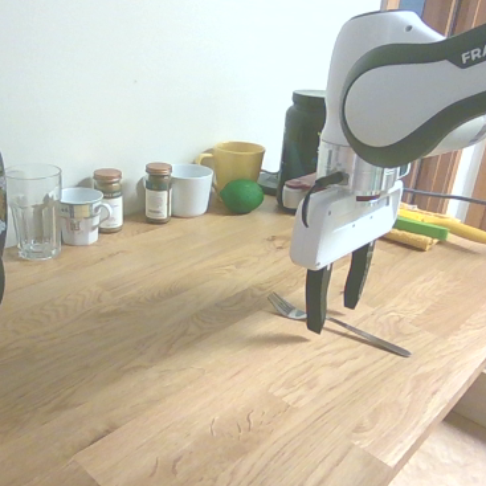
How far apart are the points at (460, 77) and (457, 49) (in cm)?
2.0
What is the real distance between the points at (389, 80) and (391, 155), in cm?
6.0
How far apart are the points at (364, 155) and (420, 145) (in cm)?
5.1
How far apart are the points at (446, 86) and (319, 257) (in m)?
0.21
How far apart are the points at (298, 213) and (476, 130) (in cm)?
17.7
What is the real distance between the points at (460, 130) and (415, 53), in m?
0.08
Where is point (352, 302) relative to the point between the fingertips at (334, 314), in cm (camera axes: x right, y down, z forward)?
3.1, -1.3, 2.2
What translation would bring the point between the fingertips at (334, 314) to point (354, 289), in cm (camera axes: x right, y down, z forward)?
3.0, -3.1, 1.6
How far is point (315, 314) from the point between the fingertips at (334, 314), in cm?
5.4
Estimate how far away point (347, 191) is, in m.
0.56
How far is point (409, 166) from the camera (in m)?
0.62
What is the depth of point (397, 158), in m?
0.43
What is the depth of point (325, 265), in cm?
57.7
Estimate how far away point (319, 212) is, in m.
0.53
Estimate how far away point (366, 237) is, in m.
0.62
